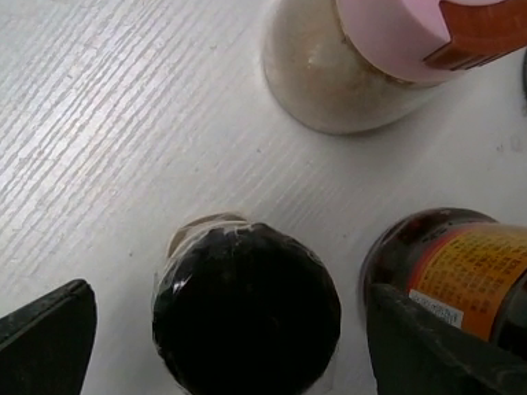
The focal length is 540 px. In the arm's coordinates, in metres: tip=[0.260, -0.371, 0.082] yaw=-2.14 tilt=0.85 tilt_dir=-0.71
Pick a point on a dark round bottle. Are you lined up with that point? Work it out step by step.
Dark round bottle: pixel (247, 305)
Where the gripper would land if lowered vertically: (228, 294)
Offset right in the picture ≈ -0.001 m
Offset up in the picture ≈ 0.003 m
Picture right, in the arm's axes = (cos(yaw), sin(yaw)) = (cos(-2.14), sin(-2.14)) = (-0.539, -0.842)
Picture up, in the arm's axes = (-sin(yaw), cos(yaw)) = (0.842, -0.539)
Move = offset right · picture right + offset up · picture up = -0.001 · (-0.539, -0.842) + 0.003 · (0.842, -0.539) = (0.003, -0.001) m
Target = tip + move = (0.260, -0.371) + (0.003, -0.001) = (0.263, -0.372) m
Distance to move = √(0.003² + (-0.001)²) = 0.003 m
Lined up (within 0.02 m)? 0.003 < 0.02, so yes
